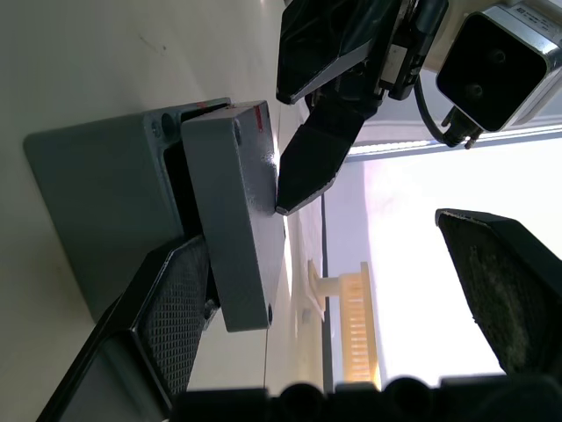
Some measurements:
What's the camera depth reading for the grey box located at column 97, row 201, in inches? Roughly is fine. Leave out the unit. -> 4
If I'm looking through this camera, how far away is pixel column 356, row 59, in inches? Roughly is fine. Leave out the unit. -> 4
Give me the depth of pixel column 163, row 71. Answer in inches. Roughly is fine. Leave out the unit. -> 7
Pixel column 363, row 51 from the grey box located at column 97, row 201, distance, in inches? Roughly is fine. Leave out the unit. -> 3
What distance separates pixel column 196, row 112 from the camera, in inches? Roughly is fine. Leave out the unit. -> 4
